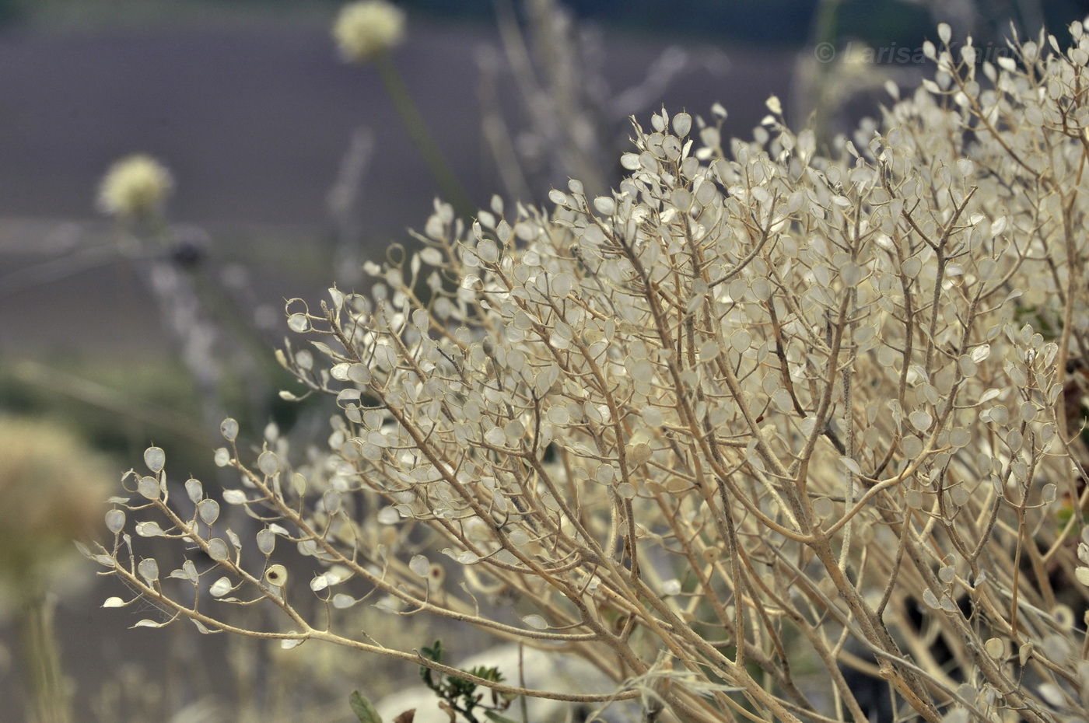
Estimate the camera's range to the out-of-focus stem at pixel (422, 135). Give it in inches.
Looks like 15 inches.
